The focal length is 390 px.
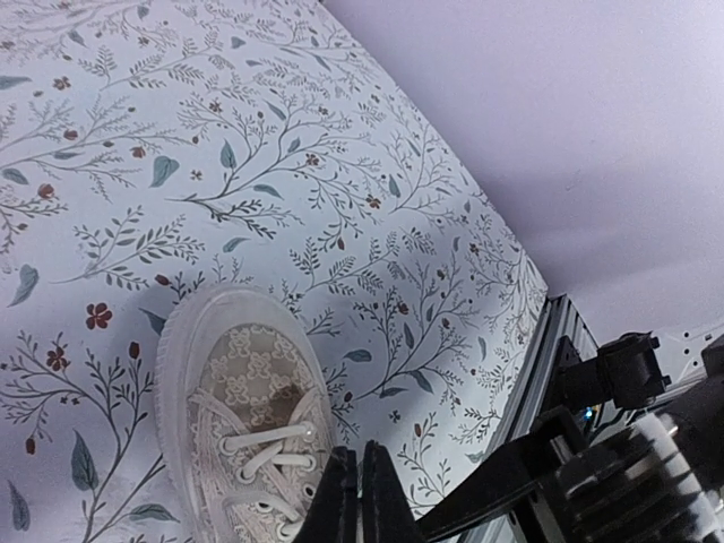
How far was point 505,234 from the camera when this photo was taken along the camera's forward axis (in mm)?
558

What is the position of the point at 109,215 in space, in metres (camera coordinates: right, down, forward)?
(-0.163, -0.033, 0.215)

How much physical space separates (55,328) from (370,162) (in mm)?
347

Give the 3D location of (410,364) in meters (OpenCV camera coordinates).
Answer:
(0.044, 0.083, 0.317)

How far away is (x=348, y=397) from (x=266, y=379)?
0.285 feet

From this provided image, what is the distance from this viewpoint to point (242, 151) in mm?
313

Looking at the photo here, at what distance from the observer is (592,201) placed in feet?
1.759

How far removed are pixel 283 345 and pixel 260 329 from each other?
15 mm

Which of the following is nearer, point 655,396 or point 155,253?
point 155,253

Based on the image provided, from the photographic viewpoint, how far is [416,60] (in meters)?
0.589

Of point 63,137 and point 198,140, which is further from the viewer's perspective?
point 198,140

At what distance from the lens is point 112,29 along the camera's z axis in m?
0.276

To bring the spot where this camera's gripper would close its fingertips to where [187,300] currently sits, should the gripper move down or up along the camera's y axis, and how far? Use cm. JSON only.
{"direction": "up", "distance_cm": 3.4}

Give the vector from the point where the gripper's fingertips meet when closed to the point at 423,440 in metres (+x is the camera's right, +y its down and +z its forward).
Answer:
(0.052, 0.089, 0.193)

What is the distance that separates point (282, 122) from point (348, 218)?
0.392 feet

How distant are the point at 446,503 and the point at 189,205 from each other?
9.59 inches

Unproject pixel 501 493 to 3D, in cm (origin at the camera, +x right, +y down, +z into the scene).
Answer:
(5.4, 8.6, 12.2)

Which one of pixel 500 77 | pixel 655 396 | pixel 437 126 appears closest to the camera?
pixel 655 396

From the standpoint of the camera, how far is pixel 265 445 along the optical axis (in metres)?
0.166

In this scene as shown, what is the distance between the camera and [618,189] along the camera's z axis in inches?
19.85

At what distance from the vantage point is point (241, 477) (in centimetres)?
14.9

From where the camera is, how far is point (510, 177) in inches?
23.32

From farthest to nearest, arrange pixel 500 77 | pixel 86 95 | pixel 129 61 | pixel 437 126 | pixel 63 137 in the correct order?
pixel 437 126
pixel 500 77
pixel 129 61
pixel 86 95
pixel 63 137

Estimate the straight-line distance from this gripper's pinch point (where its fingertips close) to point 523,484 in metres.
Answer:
0.074

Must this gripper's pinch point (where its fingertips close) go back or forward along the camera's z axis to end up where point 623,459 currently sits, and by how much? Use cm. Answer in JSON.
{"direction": "back", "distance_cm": 3.7}

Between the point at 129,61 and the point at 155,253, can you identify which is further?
the point at 129,61

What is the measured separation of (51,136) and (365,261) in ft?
0.914
